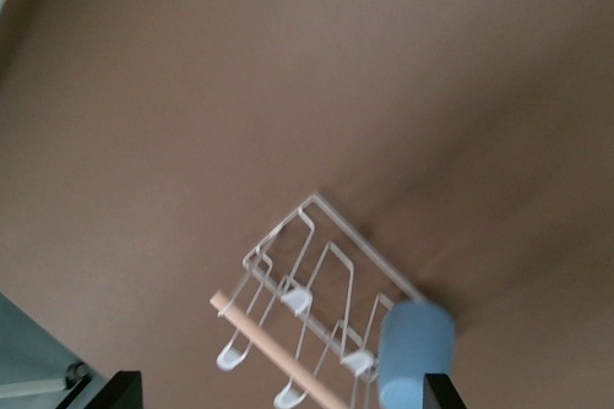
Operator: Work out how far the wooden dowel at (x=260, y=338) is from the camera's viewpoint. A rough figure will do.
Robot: Looks like 413 millimeters.
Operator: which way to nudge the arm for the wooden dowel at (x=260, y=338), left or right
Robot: Pretty sure it's left.
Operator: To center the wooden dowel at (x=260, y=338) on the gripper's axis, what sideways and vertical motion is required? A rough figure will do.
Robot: It's 38 millimeters to the left and 78 millimeters down in the gripper's frame.
